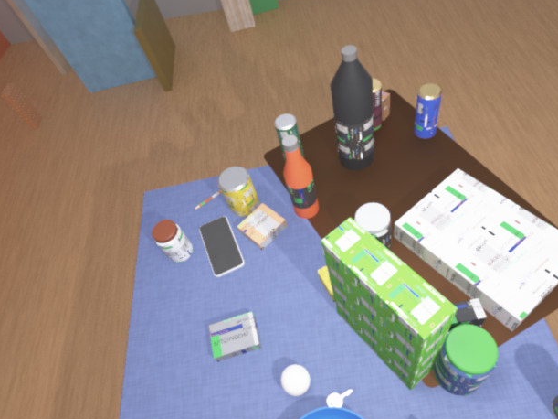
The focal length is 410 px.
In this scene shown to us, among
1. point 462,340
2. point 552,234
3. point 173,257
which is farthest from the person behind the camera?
point 173,257

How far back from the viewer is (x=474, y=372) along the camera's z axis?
1.930 feet

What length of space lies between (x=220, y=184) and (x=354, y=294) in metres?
0.442

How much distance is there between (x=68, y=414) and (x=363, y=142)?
61.73 inches

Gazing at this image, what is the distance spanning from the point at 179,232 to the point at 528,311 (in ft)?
2.278

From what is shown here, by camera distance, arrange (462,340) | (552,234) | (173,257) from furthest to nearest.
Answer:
(173,257) > (552,234) > (462,340)

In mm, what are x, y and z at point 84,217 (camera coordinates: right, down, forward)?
(-1047, 42, 2229)

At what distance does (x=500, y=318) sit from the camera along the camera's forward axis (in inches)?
29.51

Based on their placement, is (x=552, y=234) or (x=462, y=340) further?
(x=552, y=234)

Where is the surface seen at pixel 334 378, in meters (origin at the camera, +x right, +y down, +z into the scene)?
(0.103, 0.311, 0.761)

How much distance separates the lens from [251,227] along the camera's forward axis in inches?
37.65

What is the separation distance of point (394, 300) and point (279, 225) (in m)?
0.452

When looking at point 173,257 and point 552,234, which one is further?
point 173,257

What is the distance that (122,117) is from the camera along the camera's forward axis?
2.665m

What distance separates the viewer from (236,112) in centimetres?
247.1

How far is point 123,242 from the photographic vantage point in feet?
6.807

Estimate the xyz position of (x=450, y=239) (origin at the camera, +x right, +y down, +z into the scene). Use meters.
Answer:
(0.338, 0.058, 0.811)

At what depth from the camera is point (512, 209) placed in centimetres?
82.0

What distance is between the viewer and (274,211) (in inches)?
38.17

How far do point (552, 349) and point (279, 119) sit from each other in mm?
718

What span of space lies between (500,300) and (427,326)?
30.9 cm

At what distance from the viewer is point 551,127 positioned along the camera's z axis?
1.959 meters
